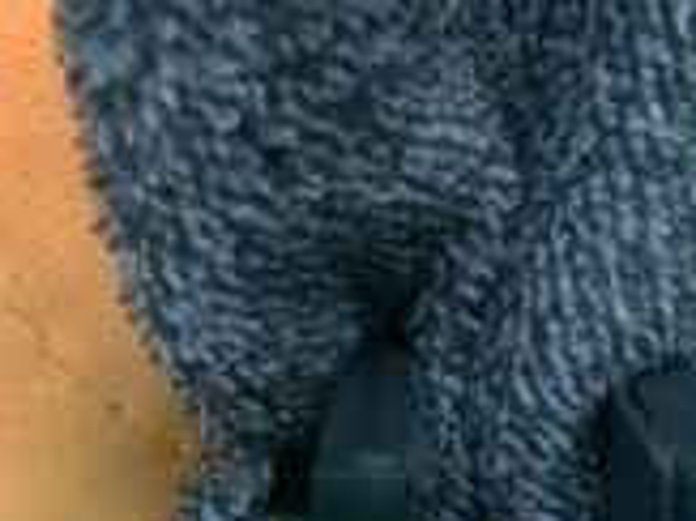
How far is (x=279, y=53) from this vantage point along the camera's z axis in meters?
0.074

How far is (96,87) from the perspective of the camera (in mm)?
74

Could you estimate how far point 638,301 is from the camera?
8.0 cm

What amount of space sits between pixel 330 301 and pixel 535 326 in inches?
0.76

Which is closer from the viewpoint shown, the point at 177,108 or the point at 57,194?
the point at 177,108

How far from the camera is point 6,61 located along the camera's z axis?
0.099 metres

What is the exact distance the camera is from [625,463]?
0.077 metres

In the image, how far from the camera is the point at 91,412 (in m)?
0.101

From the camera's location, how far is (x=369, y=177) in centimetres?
8.3

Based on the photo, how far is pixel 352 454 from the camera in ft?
0.235

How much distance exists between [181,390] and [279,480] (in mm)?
13

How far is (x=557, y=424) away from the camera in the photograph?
0.082m

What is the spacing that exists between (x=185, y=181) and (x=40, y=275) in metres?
0.029

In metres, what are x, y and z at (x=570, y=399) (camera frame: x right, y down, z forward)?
(0.020, 0.013, 0.082)

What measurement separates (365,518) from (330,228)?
27 mm

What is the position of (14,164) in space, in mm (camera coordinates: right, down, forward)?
(-34, -10, 98)

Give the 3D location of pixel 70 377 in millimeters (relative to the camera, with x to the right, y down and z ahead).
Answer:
(-29, 13, 100)

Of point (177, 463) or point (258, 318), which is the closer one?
point (258, 318)

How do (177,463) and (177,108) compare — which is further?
(177,463)

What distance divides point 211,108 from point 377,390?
28 mm
